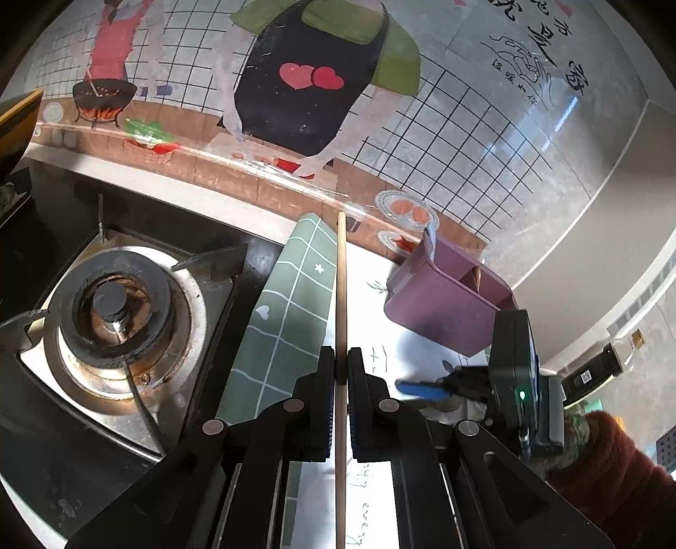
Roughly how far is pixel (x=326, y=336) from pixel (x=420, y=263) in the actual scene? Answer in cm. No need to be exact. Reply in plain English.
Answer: The direct distance between pixel (x=326, y=336) and pixel (x=420, y=263) works out to 14 centimetres.
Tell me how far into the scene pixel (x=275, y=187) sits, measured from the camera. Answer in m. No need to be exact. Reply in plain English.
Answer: Looking through the camera, pixel (x=275, y=187) is about 0.36 metres away.
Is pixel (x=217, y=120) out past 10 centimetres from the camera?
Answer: yes
